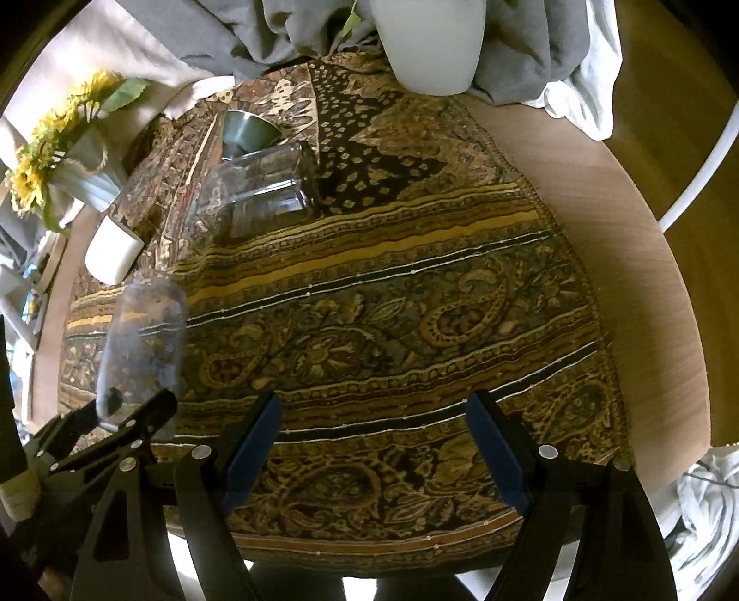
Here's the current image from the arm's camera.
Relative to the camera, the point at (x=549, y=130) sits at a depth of 9.6 inches.
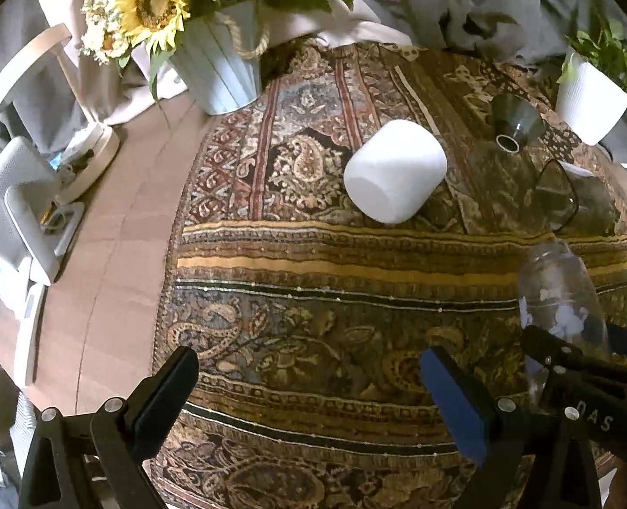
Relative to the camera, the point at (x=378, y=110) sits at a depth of 11.9 inches.
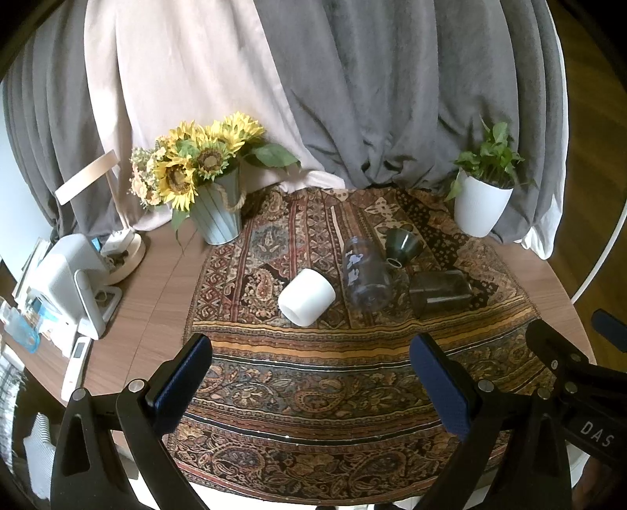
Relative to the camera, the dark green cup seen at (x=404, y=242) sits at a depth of 17.0 inches.
